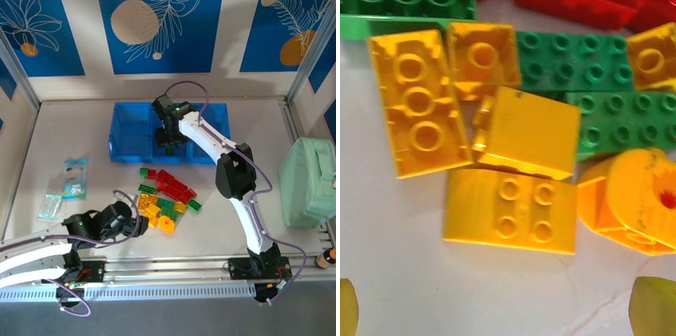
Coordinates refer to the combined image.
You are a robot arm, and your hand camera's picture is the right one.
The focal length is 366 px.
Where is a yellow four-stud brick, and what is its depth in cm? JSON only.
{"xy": [509, 209], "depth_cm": 15.7}
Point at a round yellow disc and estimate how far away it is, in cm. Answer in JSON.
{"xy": [658, 203], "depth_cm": 16.1}
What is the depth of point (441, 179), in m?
0.173
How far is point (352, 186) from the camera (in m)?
0.163
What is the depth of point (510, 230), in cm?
15.4
